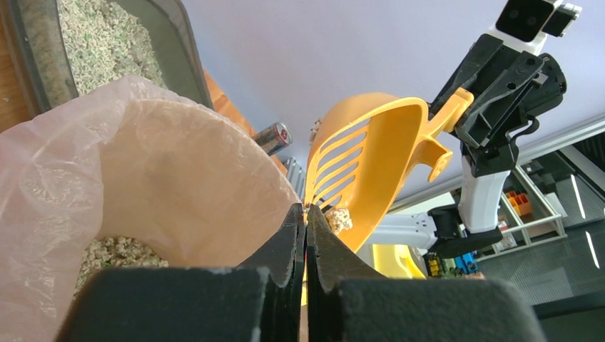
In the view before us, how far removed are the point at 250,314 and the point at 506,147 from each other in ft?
1.513

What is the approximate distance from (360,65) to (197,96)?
0.385m

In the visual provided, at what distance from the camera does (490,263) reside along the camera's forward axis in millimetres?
3672

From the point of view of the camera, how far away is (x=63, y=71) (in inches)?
12.82

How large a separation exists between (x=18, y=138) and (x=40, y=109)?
26.8 cm

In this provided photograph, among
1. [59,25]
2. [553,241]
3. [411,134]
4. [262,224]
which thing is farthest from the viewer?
[553,241]

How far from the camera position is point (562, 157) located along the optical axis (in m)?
3.669

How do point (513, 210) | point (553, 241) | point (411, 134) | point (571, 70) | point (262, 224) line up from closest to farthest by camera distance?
point (411, 134), point (262, 224), point (571, 70), point (553, 241), point (513, 210)

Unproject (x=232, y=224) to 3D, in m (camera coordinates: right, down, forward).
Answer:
(-0.076, 0.051, 0.310)

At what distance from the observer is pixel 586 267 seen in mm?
3131

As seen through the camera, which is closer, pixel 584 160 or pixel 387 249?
pixel 387 249

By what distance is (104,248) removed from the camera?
32.7cm

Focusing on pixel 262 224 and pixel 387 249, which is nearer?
pixel 262 224

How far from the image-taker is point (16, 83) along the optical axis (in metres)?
0.360

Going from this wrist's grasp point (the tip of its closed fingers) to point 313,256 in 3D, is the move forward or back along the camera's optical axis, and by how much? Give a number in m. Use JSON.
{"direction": "back", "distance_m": 0.065}

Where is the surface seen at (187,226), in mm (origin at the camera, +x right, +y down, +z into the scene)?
(-125, 55, 319)

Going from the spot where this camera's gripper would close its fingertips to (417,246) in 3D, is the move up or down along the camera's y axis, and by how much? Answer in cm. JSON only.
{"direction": "down", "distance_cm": 12.9}

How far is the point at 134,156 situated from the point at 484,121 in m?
0.319

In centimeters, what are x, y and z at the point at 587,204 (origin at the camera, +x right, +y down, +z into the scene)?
(306.0, 34.0, 334.3)

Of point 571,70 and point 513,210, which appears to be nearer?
point 571,70

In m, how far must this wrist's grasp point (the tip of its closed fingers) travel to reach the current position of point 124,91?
0.115

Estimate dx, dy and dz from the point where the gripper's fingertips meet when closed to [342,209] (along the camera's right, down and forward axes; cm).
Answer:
(2.5, 0.7, 6.0)

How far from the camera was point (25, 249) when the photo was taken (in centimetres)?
10.2

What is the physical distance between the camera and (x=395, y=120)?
18.6cm

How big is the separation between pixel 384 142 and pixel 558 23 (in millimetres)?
245

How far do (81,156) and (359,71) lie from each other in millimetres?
680

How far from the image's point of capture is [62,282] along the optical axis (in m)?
0.107
